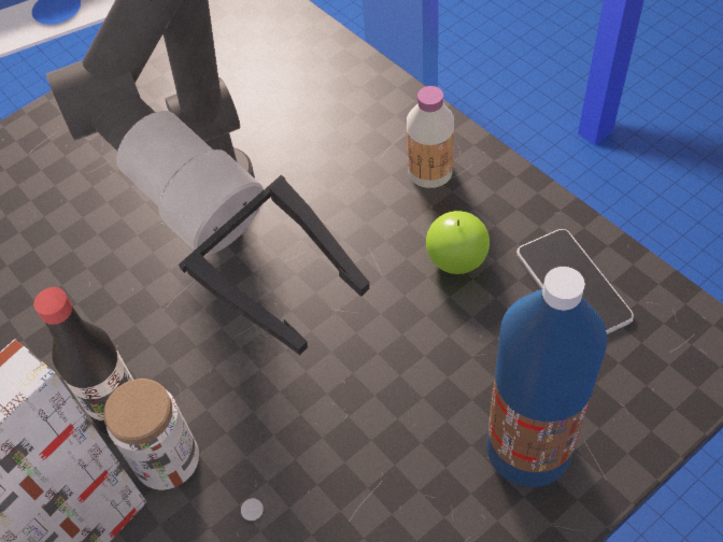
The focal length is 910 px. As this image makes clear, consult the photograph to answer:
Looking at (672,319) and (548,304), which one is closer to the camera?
(548,304)

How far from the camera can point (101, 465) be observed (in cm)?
84.5

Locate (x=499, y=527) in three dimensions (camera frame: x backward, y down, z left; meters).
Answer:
(-0.920, 0.257, -0.138)

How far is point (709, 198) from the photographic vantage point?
2215mm

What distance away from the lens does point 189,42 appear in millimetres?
887

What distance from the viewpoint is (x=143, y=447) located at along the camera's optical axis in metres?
0.87

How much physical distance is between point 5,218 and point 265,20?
486 mm

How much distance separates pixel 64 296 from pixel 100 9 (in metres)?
2.15

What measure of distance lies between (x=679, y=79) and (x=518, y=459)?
1.83 meters

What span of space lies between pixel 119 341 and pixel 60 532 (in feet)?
0.91

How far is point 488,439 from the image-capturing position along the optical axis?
3.081 feet

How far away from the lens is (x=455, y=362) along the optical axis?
1028 mm

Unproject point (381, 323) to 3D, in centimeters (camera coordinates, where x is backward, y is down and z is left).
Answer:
(-106.3, 6.1, -2.3)

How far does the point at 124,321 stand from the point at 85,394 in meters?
0.18

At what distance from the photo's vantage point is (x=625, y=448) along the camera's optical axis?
0.96 m

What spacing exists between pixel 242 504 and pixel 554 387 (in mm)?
369

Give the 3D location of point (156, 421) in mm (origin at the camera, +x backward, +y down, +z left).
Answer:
(-867, 144, 196)

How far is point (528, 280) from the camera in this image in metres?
1.08

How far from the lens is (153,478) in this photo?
36.61 inches
